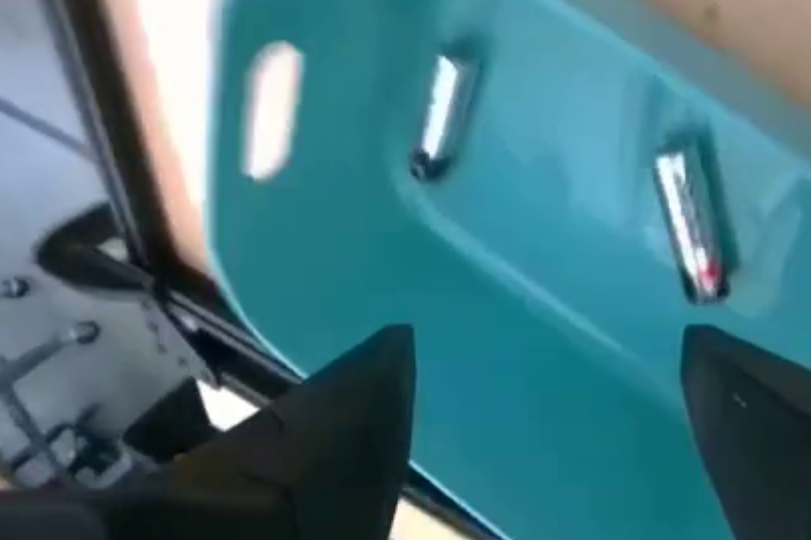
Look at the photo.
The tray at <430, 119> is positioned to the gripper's left.
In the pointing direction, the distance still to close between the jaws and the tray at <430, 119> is 12 centimeters.
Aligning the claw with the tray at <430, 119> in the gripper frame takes 3 centimeters left and 2 centimeters up.
